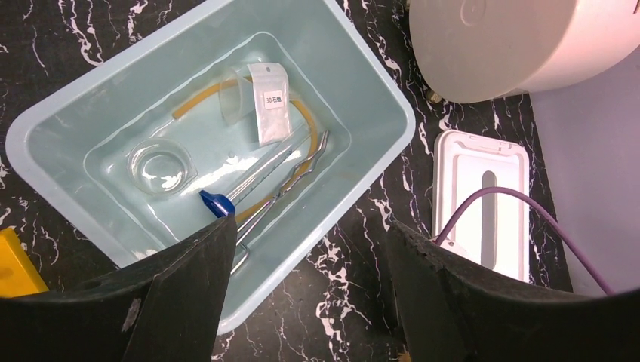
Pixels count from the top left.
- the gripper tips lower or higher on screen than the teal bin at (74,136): Lower
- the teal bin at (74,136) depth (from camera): 0.261 m
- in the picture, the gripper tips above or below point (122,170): Below
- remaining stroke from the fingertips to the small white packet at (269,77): 0.266 m
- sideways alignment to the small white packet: Left by 0.051 m
